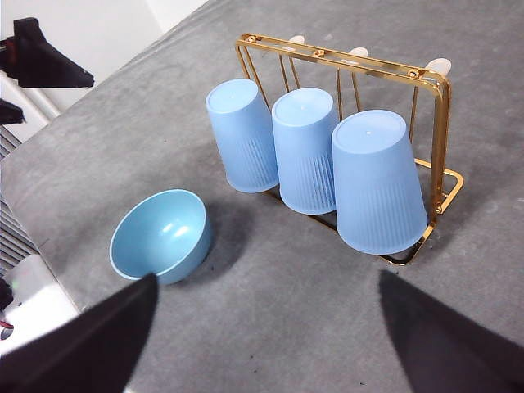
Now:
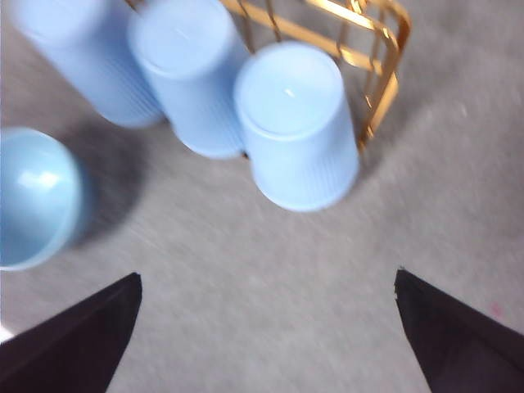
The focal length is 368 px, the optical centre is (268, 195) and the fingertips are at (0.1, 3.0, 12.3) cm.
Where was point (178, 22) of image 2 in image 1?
[300, 101]
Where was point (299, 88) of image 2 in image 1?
[375, 129]
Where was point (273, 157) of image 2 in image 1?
[354, 175]
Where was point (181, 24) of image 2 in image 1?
[302, 103]
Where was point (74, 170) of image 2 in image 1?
[204, 221]
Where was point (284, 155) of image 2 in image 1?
[363, 173]
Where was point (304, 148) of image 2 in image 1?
[378, 165]
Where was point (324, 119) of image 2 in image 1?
[392, 143]
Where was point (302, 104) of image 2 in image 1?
[376, 137]
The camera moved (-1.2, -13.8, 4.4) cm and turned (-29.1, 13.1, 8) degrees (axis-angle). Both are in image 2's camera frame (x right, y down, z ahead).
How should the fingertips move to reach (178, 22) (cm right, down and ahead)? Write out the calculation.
In image 1: (300, 101)
Lens distortion: small
With the camera's turn undone = (300, 101) rotated by (29.1, -13.1, -8) degrees = (175, -155)
Shift in y = -155 − 22 = -177 px
Pixels from centre = -155 − 195 = -350 px
Depth = (focal length × move down − pixels from centre × move ahead) / shift = (368 × (-13.8) − (-350) × 4.4) / (-177) = (-5078.4 − (-1540)) / (-177) = -3538.4 / (-177) = 20.0 cm
Right of the camera = (x − centre x) × depth / focal length = (178 − 268) × 20.0 / 368 = -4.9 cm
Down from the camera = (y − centre y) × depth / focal length = (22 − 195) × 20.0 / 368 = -9.4 cm
Offset = (right, down, depth) − fingertips = (-4.9, -9.4, 20.0) − (0.1, 3.0, 12.3) = (-5.0, -12.4, 7.7) cm
Between the fingers? no
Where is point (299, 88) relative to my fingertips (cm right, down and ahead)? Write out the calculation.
In image 1: (375, 129)
Lens distortion: small
With the camera's turn undone = (375, 129) rotated by (29.1, -13.1, -8) degrees = (275, -110)
Shift in y = -110 − 88 = -198 px
Pixels from centre = -110 − 195 = -305 px
Depth = (focal length × move down − pixels from centre × move ahead) / shift = (368 × (-13.8) − (-305) × 4.4) / (-198) = (-5078.4 − (-1342)) / (-198) = -3736.4 / (-198) = 18.9 cm
Right of the camera = (x − centre x) × depth / focal length = (299 − 268) × 18.9 / 368 = 1.6 cm
Down from the camera = (y − centre y) × depth / focal length = (88 − 195) × 18.9 / 368 = -5.5 cm
Offset = (right, down, depth) − fingertips = (1.6, -5.5, 18.9) − (0.1, 3.0, 12.3) = (1.5, -8.5, 6.6) cm
Between the fingers? no
